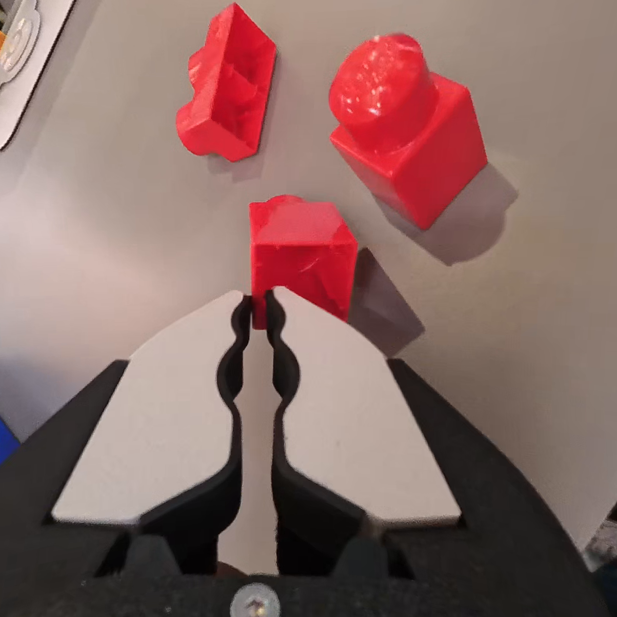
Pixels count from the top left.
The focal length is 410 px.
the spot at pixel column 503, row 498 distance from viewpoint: 69 mm
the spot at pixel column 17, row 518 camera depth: 57 mm
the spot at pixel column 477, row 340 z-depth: 141 mm
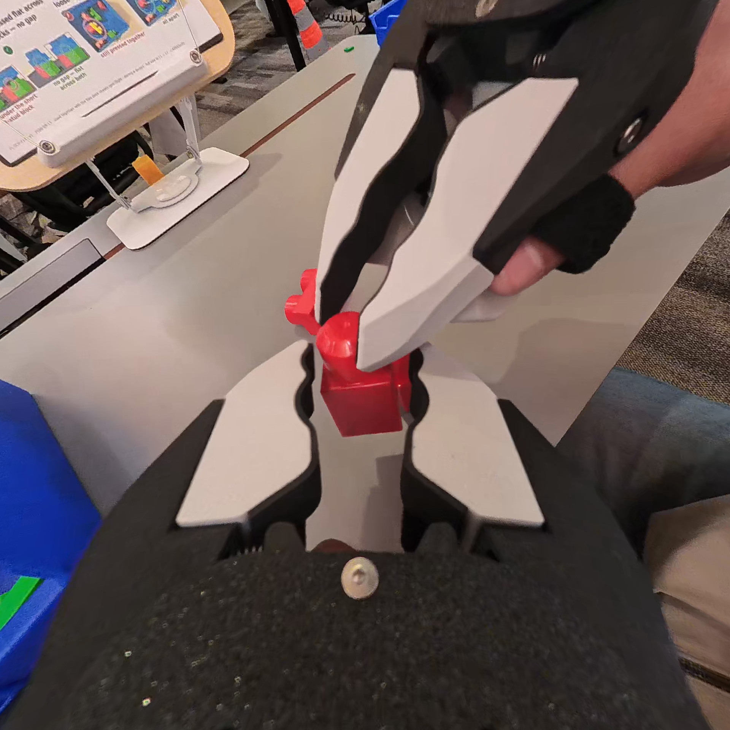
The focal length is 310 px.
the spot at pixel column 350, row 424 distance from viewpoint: 144 mm
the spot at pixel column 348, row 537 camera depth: 189 mm
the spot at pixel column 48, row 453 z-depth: 261 mm
